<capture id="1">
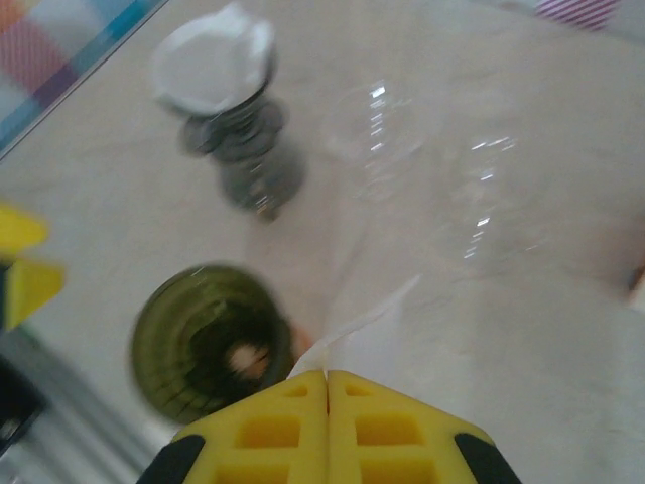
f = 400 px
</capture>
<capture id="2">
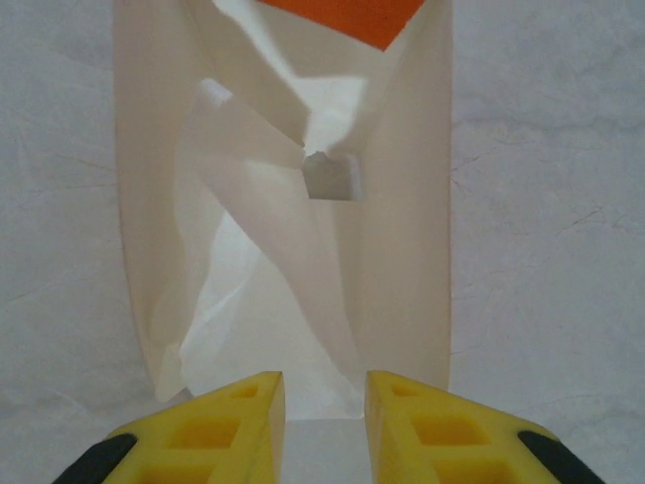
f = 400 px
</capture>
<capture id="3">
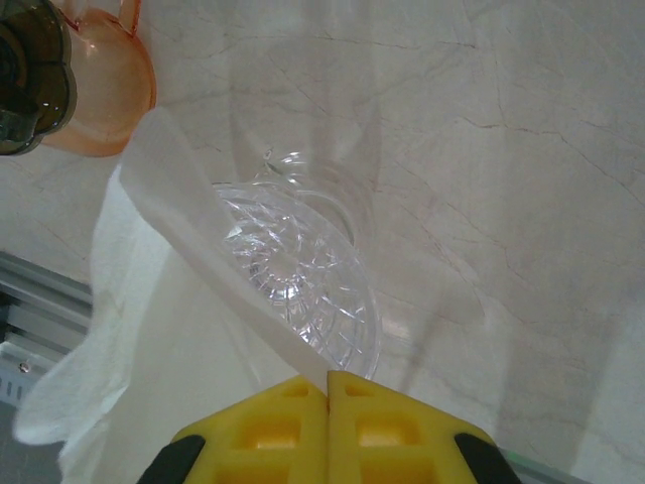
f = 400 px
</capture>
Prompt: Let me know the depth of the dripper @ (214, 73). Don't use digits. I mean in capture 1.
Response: thirty-two centimetres

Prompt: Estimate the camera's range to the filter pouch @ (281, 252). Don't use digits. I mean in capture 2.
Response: nineteen centimetres

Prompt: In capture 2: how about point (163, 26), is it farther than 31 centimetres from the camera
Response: nope

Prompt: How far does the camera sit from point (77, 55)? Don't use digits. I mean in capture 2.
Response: seventeen centimetres

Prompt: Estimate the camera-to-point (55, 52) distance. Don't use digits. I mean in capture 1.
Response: sixty-four centimetres

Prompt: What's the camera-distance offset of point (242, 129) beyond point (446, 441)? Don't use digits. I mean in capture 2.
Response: twelve centimetres

